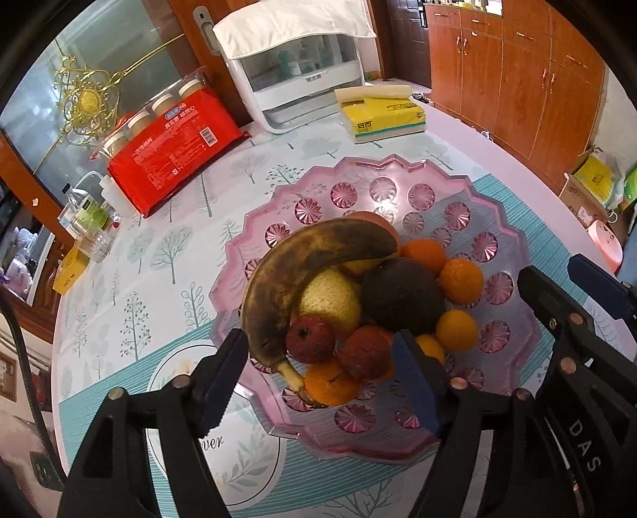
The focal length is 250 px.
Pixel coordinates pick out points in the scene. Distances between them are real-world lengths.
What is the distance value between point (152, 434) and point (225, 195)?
38.7 cm

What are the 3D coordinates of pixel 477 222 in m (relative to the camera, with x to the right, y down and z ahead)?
(0.153, -0.046, 0.193)

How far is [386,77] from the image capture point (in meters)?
2.337

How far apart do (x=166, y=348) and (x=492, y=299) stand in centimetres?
36.6

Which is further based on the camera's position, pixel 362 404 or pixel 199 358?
pixel 199 358

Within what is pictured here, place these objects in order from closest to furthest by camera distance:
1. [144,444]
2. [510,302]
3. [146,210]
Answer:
[144,444]
[510,302]
[146,210]

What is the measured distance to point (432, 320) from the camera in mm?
165

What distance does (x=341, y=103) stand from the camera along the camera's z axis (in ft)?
1.211

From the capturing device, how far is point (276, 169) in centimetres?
39.1

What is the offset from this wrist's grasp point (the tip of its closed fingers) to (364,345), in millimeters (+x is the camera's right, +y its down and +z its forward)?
(31, 15, 23)

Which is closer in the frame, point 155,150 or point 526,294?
point 526,294

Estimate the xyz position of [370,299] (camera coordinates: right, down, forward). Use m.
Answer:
(0.038, 0.021, 0.171)

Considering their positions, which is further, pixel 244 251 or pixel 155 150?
pixel 155 150

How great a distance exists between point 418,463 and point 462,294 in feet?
0.494

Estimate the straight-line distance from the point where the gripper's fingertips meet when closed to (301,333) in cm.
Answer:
2.0

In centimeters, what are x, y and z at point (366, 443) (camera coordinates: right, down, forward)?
(3.0, 10.7, 12.1)

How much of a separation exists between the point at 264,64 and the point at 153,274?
16.59 inches

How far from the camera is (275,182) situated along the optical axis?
37.0 centimetres

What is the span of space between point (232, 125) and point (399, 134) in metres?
0.349

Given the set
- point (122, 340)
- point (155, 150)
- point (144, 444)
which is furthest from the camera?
point (155, 150)

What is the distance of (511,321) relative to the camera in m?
0.141

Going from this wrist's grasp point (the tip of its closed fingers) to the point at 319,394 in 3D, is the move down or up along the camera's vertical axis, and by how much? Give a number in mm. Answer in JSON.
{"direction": "down", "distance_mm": 46}

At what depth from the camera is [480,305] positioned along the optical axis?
17.5 centimetres

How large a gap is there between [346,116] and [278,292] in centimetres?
35.3

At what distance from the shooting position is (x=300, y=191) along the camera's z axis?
254mm

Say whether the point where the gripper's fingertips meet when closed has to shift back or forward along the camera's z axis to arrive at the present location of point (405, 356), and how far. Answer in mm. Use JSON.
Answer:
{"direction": "back", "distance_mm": 35}

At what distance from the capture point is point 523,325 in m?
0.128
